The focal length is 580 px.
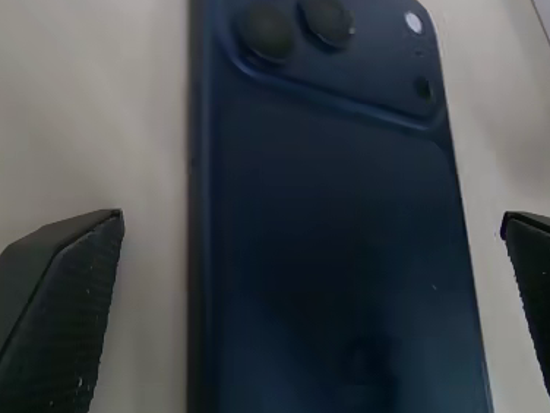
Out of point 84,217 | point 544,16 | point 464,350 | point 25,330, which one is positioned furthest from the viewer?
point 544,16

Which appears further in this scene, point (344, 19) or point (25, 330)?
point (344, 19)

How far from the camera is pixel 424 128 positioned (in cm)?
14.6

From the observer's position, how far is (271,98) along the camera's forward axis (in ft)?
0.383

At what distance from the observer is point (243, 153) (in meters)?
0.109

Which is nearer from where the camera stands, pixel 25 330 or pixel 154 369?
pixel 25 330

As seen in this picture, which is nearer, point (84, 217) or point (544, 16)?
point (84, 217)

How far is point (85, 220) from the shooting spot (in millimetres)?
89

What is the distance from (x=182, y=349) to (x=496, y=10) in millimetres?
164

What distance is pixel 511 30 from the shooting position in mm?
200

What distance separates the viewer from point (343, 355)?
0.110m

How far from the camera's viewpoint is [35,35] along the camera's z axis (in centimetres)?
10.3

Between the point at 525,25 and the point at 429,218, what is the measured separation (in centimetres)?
11.2

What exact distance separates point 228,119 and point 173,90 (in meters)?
0.015

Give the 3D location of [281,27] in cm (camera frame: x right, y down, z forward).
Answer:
(0.1, -3.9, 12.3)

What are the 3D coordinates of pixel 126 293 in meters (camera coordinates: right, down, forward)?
(-0.025, 0.015, 0.099)

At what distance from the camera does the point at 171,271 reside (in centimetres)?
10.5

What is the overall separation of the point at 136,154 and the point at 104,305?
0.032 m

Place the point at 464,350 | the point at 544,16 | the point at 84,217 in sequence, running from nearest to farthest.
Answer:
the point at 84,217 < the point at 464,350 < the point at 544,16

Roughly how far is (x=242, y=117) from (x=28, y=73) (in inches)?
1.56

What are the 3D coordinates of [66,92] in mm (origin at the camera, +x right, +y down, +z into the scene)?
(-38, -21, 103)

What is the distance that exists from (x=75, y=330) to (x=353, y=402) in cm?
5.6

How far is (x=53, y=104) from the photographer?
0.101m
